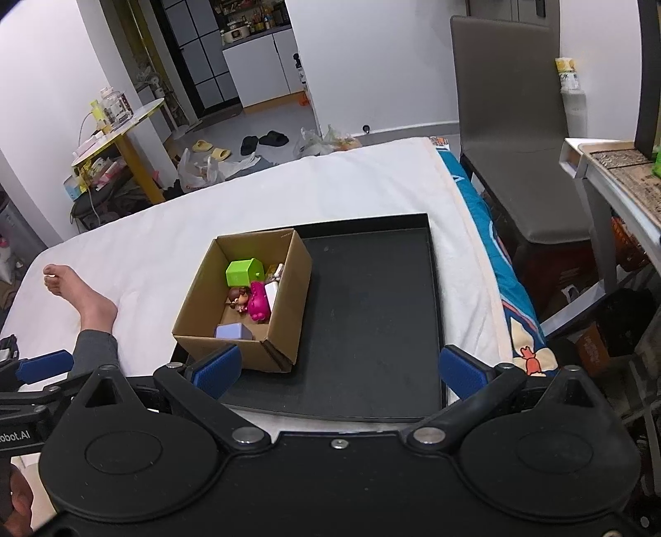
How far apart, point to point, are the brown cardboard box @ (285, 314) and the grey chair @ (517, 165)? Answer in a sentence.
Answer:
The real-world distance between the brown cardboard box and the grey chair is approximately 68.5 cm.
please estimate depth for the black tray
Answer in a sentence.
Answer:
The black tray lies at roughly 46.9 cm from the camera.
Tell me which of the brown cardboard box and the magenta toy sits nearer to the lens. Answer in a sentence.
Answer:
Between the brown cardboard box and the magenta toy, the one closer to the camera is the brown cardboard box.
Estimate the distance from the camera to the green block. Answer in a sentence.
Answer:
The picture puts the green block at a depth of 49.2 cm.
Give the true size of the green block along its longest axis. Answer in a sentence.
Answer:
The actual length of the green block is close to 6.7 cm.
